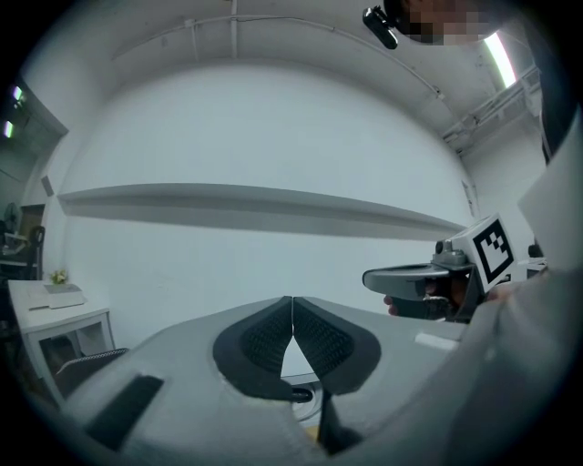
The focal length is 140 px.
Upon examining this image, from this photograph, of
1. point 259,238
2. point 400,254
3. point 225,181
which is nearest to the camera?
point 225,181

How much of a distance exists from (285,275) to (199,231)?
1.676 ft

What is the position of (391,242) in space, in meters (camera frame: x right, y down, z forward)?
(0.689, 0.081, 0.851)

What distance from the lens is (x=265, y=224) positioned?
71.2cm

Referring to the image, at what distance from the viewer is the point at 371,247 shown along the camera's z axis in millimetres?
811

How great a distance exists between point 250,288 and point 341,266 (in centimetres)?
50.6

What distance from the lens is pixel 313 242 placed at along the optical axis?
741 mm

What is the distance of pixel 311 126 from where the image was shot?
2.289ft

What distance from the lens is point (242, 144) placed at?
2.036ft

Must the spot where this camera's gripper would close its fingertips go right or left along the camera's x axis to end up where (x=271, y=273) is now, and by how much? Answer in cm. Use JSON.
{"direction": "left", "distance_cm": 11.5}

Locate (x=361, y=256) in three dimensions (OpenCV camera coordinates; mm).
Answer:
(413, 153, 783)

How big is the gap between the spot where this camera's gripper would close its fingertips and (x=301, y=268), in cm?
60.1

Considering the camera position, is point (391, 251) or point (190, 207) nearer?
point (190, 207)

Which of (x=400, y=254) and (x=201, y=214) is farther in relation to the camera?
(x=400, y=254)

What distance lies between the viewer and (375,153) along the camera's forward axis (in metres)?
0.766

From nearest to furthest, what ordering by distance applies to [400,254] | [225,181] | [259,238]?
[225,181] < [259,238] < [400,254]

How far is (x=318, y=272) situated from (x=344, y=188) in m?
0.464

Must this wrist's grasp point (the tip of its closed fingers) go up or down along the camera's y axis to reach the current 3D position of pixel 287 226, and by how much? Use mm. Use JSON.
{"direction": "up", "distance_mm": 80}

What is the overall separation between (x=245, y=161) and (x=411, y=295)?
0.730 m

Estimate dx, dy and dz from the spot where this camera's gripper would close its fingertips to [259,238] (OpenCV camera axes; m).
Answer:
(-0.184, -0.018, 0.582)

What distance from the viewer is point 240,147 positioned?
61.4 centimetres

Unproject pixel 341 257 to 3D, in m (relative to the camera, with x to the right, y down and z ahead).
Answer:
(0.273, 0.149, 0.757)

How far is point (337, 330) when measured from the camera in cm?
5.9

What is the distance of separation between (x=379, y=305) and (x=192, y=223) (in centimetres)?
124.6

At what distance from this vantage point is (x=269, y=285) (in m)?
0.651

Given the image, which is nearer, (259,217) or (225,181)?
(225,181)

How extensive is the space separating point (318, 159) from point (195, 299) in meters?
0.976
